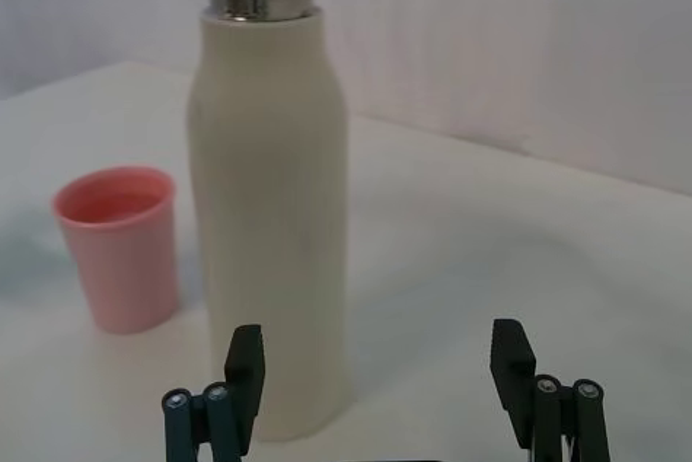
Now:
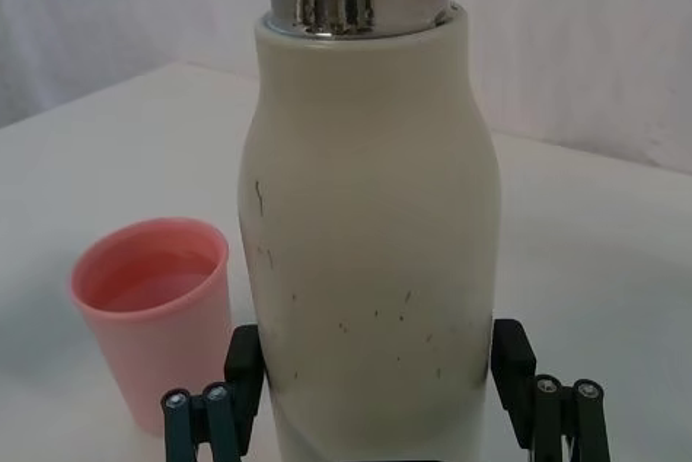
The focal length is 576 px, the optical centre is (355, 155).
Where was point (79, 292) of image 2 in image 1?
[61, 211]
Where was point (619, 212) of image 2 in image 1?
[491, 187]
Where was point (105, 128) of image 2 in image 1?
[62, 113]
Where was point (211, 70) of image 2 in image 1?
[161, 68]
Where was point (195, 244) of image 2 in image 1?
[149, 186]
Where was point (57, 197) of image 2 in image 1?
[20, 167]
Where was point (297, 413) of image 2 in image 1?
[218, 254]
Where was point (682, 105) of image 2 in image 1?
[543, 105]
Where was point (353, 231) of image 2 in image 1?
[250, 127]
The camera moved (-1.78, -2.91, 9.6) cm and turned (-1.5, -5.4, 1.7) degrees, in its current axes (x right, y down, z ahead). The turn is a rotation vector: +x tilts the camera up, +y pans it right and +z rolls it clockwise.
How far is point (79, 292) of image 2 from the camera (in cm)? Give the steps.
In image 1: (61, 211)
Lens distortion: small
Corrected for the turn = (61, 211) rotated by (1.5, 5.4, -1.7) degrees = (129, 201)
Parallax in y = 201 − 292 = -91 px
Pixels from centre = 201 − 155 = 46 px
Depth = (focal length × move down − pixels from centre × move ahead) ÷ parallax = (576 × (-2.91) − 46 × 9.6) ÷ (-91) = (-1676.16 − 441.6) ÷ (-91) = -2117.76 ÷ (-91) = 23.3 cm
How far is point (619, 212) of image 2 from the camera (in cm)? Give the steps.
In image 1: (491, 187)
Lens distortion: small
Corrected for the turn = (491, 187) rotated by (1.5, 5.4, -1.7) degrees = (550, 168)
Parallax in x = 550 − 619 = -69 px
Pixels from centre = 550 − 355 = 195 px
Depth = (focal length × move right − pixels from centre × move ahead) ÷ parallax = (576 × (-1.78) − 195 × 9.6) ÷ (-69) = (-1025.28 − 1872) ÷ (-69) = -2897.28 ÷ (-69) = 42.0 cm
